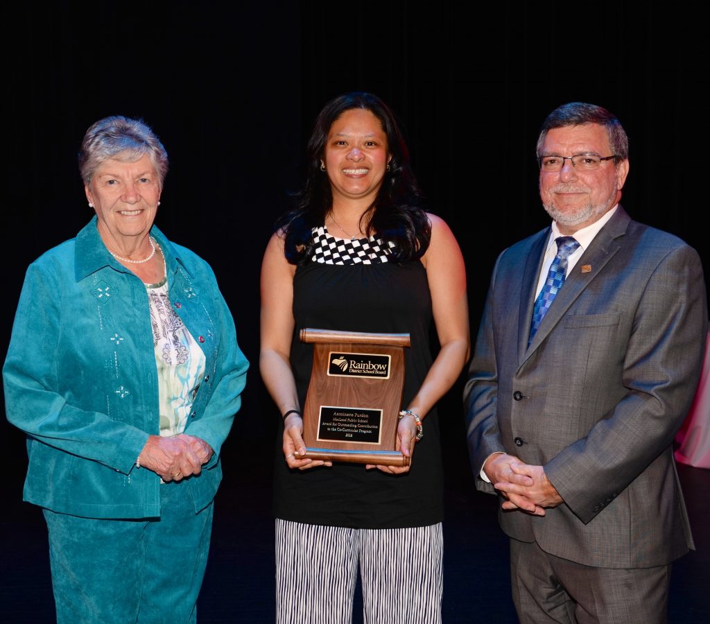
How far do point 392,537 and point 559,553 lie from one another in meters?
0.45

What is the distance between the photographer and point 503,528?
7.98 feet

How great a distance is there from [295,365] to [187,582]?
2.28 ft

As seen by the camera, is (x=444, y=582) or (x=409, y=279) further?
(x=444, y=582)

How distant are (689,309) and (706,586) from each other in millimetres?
2311

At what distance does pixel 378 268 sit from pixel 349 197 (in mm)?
250

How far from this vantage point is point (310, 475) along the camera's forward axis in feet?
7.98

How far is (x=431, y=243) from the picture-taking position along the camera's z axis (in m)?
2.51

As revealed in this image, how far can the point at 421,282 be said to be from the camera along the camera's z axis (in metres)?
2.49

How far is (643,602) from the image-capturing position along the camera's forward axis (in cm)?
215

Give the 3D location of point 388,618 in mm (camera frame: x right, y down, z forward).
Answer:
(94, 859, 2389)

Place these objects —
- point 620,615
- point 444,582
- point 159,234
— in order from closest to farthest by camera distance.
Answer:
point 620,615
point 159,234
point 444,582

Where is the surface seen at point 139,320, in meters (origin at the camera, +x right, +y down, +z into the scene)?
(-0.60, 0.02, 2.36)

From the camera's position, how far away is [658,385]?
2.09m

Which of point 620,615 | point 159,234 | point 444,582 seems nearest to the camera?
point 620,615

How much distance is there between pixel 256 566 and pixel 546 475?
2.39 m

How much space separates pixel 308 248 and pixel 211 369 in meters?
0.46

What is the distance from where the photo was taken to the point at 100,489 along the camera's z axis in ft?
7.46

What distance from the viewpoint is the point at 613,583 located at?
7.10 ft

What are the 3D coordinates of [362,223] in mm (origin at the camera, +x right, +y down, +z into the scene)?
(22, -266, 2566)

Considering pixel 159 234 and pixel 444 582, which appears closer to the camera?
pixel 159 234

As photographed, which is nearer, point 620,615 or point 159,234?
point 620,615

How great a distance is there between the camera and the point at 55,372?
7.48ft
